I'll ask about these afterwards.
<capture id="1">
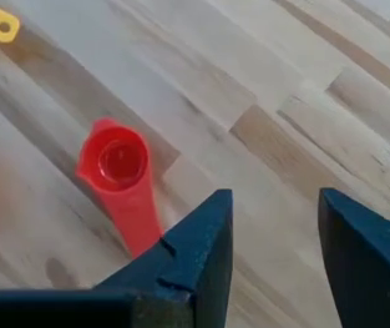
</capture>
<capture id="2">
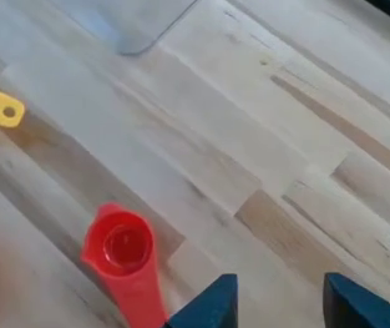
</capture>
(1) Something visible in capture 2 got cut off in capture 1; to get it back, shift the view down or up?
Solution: up
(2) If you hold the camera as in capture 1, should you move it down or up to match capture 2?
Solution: up
